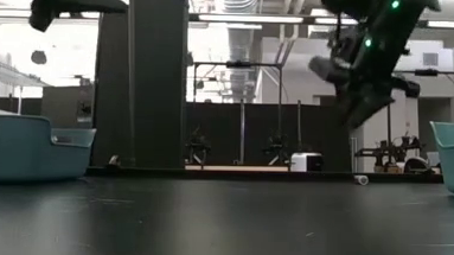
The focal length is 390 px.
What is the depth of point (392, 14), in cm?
50.1
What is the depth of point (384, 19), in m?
0.509
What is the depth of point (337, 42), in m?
0.572
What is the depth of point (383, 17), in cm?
51.0
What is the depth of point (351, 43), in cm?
56.0
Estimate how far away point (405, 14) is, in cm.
49.8
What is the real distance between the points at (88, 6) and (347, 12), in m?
0.341
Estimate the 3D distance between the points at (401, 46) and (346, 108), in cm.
10.9
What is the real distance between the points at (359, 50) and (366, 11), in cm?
5.4
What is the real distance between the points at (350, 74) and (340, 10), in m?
0.105
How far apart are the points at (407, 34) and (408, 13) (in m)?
0.030
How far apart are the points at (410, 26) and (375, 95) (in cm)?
11.3
